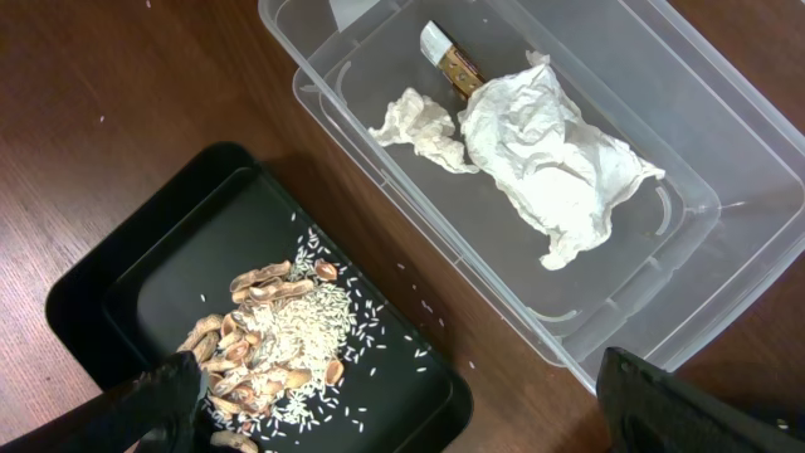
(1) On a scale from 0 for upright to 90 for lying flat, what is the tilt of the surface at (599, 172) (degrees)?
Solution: 52
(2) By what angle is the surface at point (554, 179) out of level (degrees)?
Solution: 19
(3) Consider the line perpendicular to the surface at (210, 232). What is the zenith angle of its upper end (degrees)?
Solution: 0
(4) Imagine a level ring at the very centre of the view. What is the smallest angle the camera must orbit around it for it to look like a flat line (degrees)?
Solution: 83
